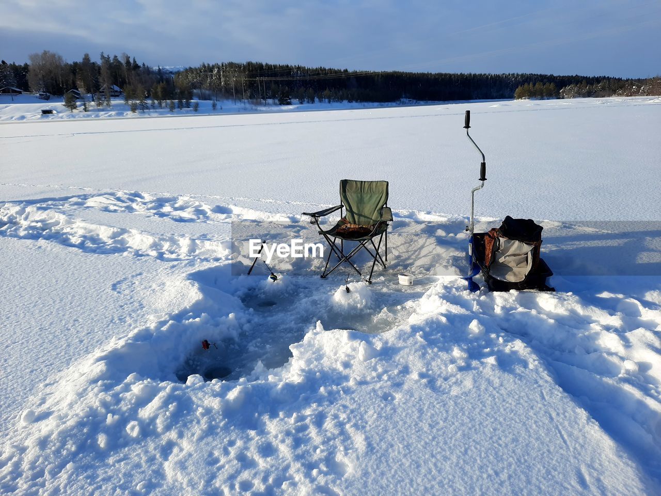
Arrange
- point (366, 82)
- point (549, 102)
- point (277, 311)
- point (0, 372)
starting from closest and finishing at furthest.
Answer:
point (0, 372) < point (277, 311) < point (549, 102) < point (366, 82)

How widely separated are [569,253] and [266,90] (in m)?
58.5

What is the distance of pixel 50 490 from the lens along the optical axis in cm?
150

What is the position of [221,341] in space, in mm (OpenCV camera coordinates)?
(-694, 593, 2617)

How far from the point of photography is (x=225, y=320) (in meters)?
2.74

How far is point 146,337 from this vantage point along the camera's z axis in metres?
2.42

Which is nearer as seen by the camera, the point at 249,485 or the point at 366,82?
the point at 249,485

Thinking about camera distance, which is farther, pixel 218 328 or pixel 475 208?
pixel 475 208

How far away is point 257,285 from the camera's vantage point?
132 inches

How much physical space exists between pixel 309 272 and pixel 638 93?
43842mm

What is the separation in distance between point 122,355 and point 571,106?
26378 mm

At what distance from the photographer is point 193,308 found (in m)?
2.80

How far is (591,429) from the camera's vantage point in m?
1.69

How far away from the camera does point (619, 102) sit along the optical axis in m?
23.7

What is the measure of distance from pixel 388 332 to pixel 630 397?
3.84 ft

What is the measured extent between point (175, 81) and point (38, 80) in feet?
57.8

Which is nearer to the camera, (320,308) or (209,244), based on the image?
(320,308)

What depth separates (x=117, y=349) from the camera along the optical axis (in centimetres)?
225

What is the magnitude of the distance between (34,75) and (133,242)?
66992 mm

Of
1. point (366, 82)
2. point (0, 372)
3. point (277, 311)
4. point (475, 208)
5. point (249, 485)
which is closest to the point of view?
point (249, 485)

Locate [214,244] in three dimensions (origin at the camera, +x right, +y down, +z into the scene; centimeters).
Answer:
(-111, -4, 396)

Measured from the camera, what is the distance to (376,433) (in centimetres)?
170

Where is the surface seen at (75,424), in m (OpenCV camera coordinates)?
(-1.08, 0.75, 1.75)
